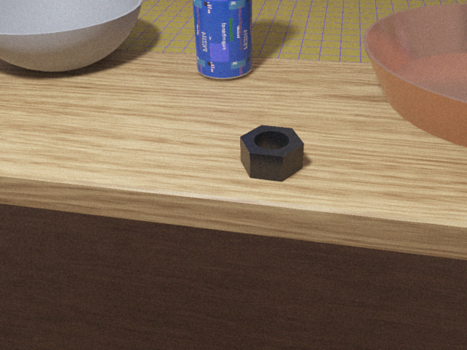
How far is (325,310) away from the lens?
108.4 cm

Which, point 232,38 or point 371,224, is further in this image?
point 232,38

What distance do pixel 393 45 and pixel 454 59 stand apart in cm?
6.7

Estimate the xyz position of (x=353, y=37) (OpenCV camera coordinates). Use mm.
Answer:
(132, -152, 562)

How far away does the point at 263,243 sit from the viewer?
1.262 m

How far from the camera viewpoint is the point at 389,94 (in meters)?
0.408

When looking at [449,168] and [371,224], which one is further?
[449,168]

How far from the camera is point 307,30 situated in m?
0.582

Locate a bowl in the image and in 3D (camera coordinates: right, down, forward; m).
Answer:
(64, 42), at (-0.148, -0.116, 0.446)

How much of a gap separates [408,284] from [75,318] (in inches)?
28.78

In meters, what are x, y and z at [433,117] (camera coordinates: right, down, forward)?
(0.144, -0.041, 0.369)

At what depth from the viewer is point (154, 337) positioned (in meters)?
1.038

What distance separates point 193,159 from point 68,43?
0.176 m

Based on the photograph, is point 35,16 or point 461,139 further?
point 35,16

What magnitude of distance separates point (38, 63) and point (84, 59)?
4.1 cm

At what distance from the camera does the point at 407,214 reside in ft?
1.024

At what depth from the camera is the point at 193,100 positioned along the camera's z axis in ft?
1.462

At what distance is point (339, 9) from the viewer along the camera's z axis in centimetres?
64.6
